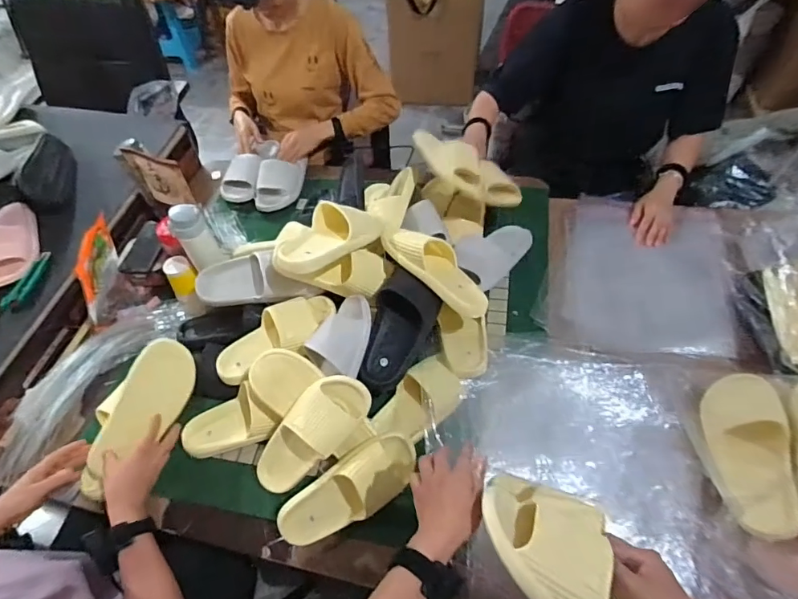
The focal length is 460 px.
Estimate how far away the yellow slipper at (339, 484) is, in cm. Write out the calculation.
Edges: (286, 542), (413, 443)
True span across the view ≈ 25.5 cm
Apparent span = sqrt((413 - 286)^2 + (542 - 443)^2) = 161 px
Distance from the camera = focal length * true span / apparent span = 460 * 25.5 / 161 = 72.9 cm
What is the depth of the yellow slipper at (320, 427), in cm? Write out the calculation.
Edges: (359, 381), (262, 486)
True span across the view ≈ 23.4 cm
Apparent span = sqrt((359 - 262)^2 + (486 - 381)^2) = 143 px
Distance from the camera = focal length * true span / apparent span = 460 * 23.4 / 143 = 75.3 cm
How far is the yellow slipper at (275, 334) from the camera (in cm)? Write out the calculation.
Edges: (230, 385), (320, 295)
True span across the view ≈ 24.2 cm
Apparent span = sqrt((320 - 230)^2 + (385 - 295)^2) = 127 px
Distance from the camera = focal length * true span / apparent span = 460 * 24.2 / 127 = 87.7 cm
